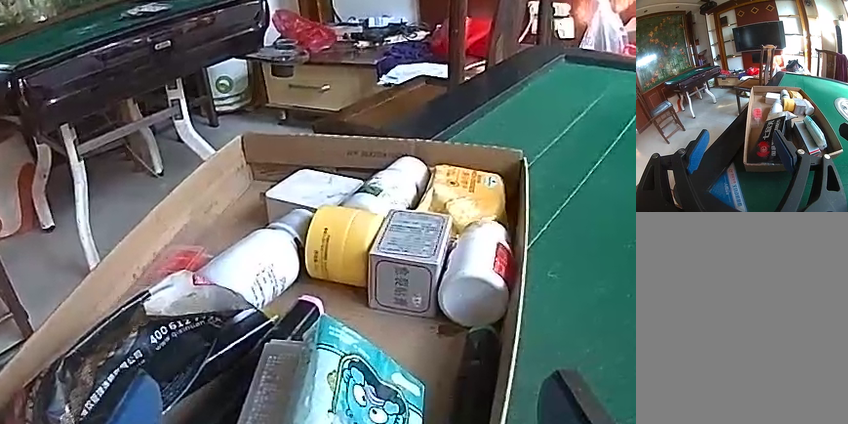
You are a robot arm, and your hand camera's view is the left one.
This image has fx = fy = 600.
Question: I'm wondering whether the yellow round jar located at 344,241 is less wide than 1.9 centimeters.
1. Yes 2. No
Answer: 2.

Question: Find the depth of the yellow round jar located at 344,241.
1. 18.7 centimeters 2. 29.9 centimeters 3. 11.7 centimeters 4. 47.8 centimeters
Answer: 2.

